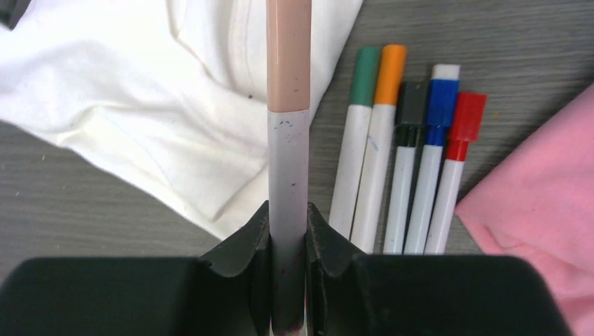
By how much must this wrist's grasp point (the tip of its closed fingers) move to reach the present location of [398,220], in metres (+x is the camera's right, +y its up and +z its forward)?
(0.060, -0.008, 0.014)

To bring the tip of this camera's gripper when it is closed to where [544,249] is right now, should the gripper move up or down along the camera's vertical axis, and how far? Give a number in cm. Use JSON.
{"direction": "down", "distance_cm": 1.8}

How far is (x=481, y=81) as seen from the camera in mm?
155

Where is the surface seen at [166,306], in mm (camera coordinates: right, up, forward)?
(-13, -14, 32)

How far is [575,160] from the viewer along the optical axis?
0.132 meters

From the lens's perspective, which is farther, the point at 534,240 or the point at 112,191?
the point at 112,191

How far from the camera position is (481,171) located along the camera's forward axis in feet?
0.525

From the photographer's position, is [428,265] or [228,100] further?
[228,100]

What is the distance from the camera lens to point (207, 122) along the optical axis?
162mm

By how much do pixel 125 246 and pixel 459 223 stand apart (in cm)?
22.3

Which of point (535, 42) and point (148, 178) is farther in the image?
point (148, 178)

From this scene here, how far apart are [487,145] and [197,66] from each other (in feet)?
0.525

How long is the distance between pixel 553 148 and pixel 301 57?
0.130 meters

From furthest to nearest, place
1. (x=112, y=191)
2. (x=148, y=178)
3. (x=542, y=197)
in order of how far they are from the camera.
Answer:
1. (x=112, y=191)
2. (x=148, y=178)
3. (x=542, y=197)

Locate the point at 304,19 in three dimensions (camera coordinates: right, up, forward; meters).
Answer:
(0.003, 0.040, 0.079)

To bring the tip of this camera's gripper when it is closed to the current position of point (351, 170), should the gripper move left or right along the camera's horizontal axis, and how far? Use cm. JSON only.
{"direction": "right", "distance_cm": 3.5}

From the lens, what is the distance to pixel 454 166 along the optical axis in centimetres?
15.3

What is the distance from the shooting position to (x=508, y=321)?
0.029 metres

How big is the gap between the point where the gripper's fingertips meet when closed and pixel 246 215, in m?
0.042

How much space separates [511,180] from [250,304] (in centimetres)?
14.2

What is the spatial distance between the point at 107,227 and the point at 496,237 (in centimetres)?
25.1

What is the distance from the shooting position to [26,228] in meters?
0.241

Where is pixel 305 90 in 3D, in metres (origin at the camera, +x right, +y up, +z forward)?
(0.003, 0.023, 0.084)

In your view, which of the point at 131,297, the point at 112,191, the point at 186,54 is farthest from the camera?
the point at 112,191

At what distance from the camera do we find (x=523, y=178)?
14.2cm

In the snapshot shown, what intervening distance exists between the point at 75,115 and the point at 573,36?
26.8 centimetres

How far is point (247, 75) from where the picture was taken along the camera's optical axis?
0.161m
